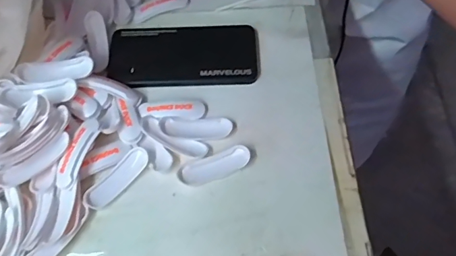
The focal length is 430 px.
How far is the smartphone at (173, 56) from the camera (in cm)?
47.1
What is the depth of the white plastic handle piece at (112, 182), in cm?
40.3
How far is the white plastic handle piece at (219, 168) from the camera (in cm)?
41.3
